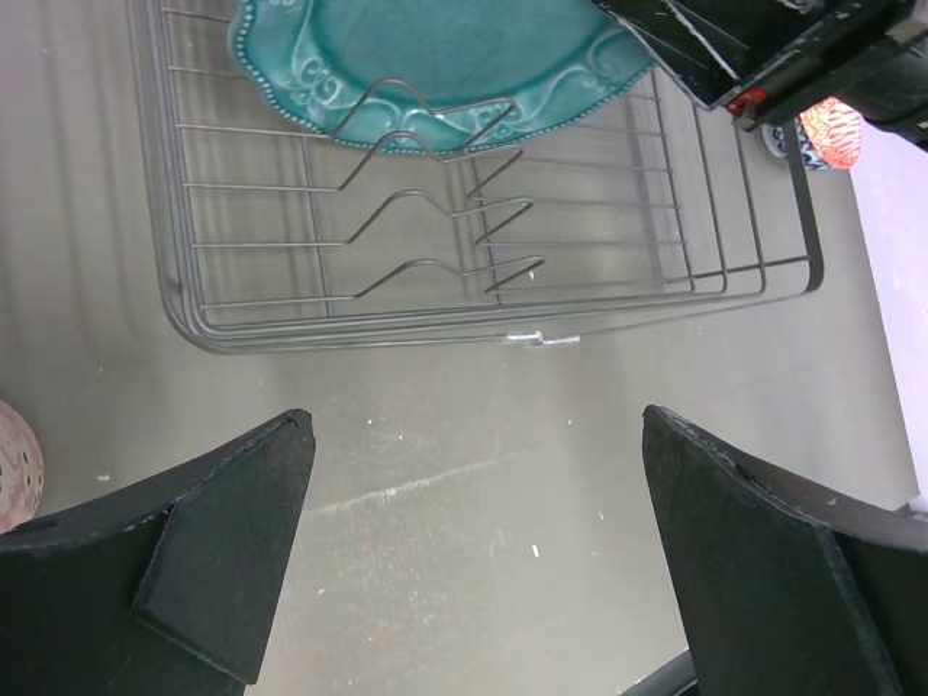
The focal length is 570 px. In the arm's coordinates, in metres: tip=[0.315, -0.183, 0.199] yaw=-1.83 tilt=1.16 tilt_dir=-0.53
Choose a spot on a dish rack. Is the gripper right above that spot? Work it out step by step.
Dish rack: at (297, 242)
Where the gripper would land: (298, 447)
Offset right in the picture ~ -0.011 m
Offset up in the picture ~ 0.111 m
Picture right, in the arm's axes = (cos(yaw), sin(yaw)) = (cos(-1.83), sin(-1.83)) = (-0.256, -0.967)
Picture up, in the arm's axes = (-sin(yaw), cos(yaw)) = (0.967, -0.256)
Move = offset right * picture right + offset up * picture up = -0.011 * (-0.256, -0.967) + 0.111 * (0.967, -0.256) = (0.110, -0.018) m
Goal = tip + move = (0.315, -0.183) + (0.110, -0.018) = (0.425, -0.201) m
Distance to move = sqrt(0.110**2 + (-0.018)**2) = 0.111 m
Lined up (within 0.02 m)? 0.111 >= 0.02, so no
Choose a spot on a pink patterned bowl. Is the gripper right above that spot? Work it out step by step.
Pink patterned bowl: at (21, 474)
Where the gripper would land: (298, 447)
Offset right in the picture ~ -0.109 m
Offset up in the picture ~ -0.014 m
Picture right, in the arm's axes = (cos(yaw), sin(yaw)) = (cos(-1.83), sin(-1.83)) = (-0.256, -0.967)
Picture up, in the arm's axes = (-sin(yaw), cos(yaw)) = (0.967, -0.256)
Move = offset right * picture right + offset up * picture up = -0.109 * (-0.256, -0.967) + (-0.014) * (0.967, -0.256) = (0.014, 0.109) m
Goal = tip + move = (0.315, -0.183) + (0.014, 0.109) = (0.329, -0.074) m
Distance to move = sqrt(0.014**2 + 0.109**2) = 0.110 m
Lined up (within 0.02 m)? 0.110 >= 0.02, so no
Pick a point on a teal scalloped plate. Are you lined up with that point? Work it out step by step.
Teal scalloped plate: at (556, 57)
Where the gripper would land: (298, 447)
Offset right in the picture ~ 0.090 m
Offset up in the picture ~ 0.200 m
Picture right, in the arm's axes = (cos(yaw), sin(yaw)) = (cos(-1.83), sin(-1.83)) = (-0.256, -0.967)
Picture up, in the arm's axes = (-sin(yaw), cos(yaw)) = (0.967, -0.256)
Move = offset right * picture right + offset up * picture up = 0.090 * (-0.256, -0.967) + 0.200 * (0.967, -0.256) = (0.170, -0.138) m
Goal = tip + move = (0.315, -0.183) + (0.170, -0.138) = (0.485, -0.321) m
Distance to move = sqrt(0.170**2 + (-0.138)**2) = 0.219 m
Lined up (within 0.02 m)? 0.219 >= 0.02, so no
